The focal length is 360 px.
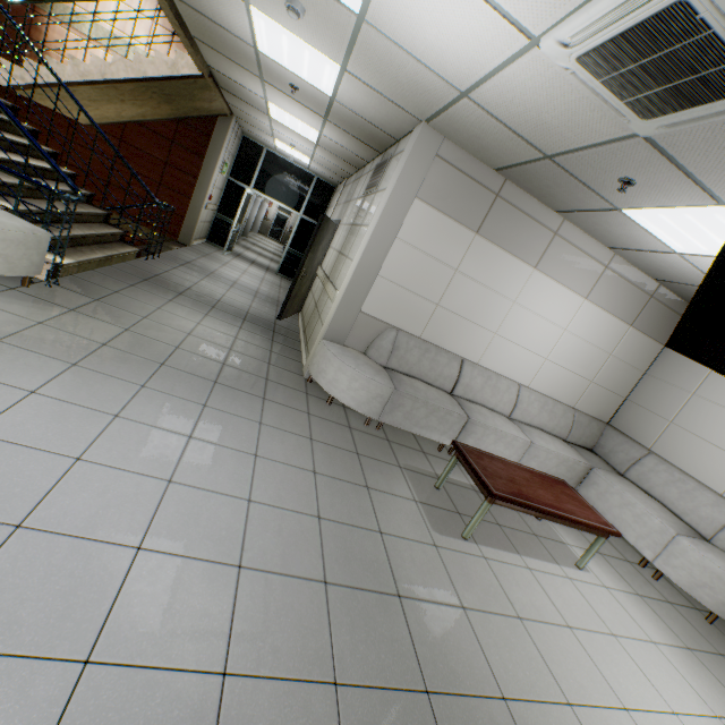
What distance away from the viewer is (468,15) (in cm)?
224

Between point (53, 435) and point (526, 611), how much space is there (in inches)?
132

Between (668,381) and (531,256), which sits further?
(668,381)

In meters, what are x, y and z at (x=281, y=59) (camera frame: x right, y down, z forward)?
(-0.94, -3.53, 4.23)

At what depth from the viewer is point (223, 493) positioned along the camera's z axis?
234cm

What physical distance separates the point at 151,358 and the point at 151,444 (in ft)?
4.29

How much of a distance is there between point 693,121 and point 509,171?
2.17 meters

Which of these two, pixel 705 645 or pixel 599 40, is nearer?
pixel 599 40

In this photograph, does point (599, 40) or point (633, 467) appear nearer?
point (599, 40)

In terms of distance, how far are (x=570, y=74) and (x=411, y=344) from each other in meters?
3.02

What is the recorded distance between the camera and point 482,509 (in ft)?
9.98

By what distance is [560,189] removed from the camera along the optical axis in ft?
12.9

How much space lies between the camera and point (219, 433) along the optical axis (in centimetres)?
289

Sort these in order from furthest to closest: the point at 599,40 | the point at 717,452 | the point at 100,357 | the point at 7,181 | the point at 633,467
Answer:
the point at 633,467
the point at 717,452
the point at 7,181
the point at 100,357
the point at 599,40

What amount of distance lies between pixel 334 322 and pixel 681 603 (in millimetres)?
4960

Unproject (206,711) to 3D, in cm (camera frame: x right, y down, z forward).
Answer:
(-58, 130, 134)

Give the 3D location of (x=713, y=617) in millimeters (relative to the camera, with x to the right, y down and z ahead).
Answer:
(3648, 2658, 3771)

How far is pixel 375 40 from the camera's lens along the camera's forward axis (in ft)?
9.73

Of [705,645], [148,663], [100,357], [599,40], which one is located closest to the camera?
[148,663]

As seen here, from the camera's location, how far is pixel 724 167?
95.3 inches

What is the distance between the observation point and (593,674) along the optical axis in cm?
239

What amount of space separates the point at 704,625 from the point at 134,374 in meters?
6.03

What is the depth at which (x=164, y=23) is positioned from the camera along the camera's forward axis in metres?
7.79
